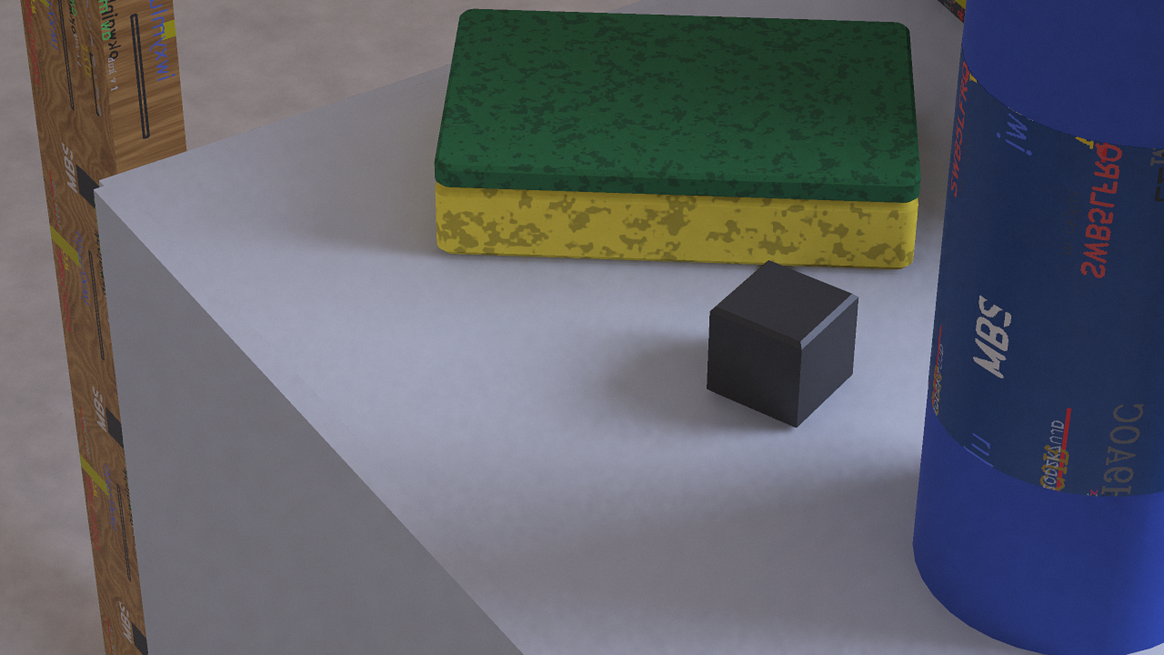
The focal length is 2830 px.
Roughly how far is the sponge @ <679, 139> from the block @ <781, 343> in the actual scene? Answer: I get 7.3 centimeters.
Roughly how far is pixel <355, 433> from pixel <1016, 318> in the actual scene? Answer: I get 15.6 centimeters.
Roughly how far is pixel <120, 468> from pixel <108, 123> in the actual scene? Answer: I get 33.1 centimeters.
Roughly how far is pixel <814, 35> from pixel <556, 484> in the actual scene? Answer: I get 15.1 centimeters.
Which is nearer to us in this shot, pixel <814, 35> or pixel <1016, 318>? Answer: It looks like pixel <1016, 318> is nearer.
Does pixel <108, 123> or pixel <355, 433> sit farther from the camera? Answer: Pixel <108, 123> is further.
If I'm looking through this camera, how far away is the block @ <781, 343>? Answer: Maybe 58.1 centimeters.
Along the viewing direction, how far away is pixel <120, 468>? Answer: It's 210.1 centimeters away.
